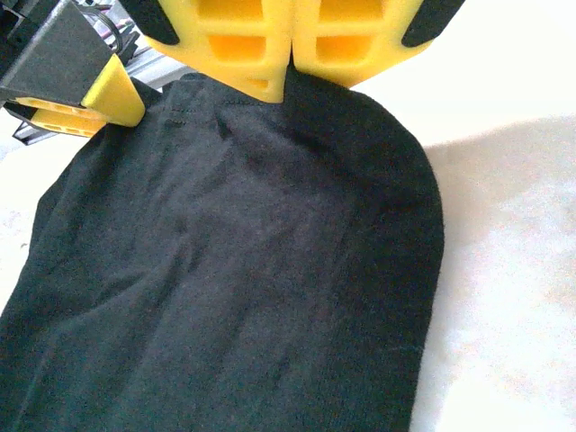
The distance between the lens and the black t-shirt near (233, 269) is 11.3 cm.
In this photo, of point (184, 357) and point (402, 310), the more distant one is point (184, 357).
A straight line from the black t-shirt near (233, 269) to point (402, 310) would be 5.6 cm long.
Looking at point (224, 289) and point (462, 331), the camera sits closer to point (462, 331).
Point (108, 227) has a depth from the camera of 18.0 cm.
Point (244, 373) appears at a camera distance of 9.4 cm.
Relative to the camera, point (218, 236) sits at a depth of 12.4 cm.
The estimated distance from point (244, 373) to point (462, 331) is 5.5 cm.
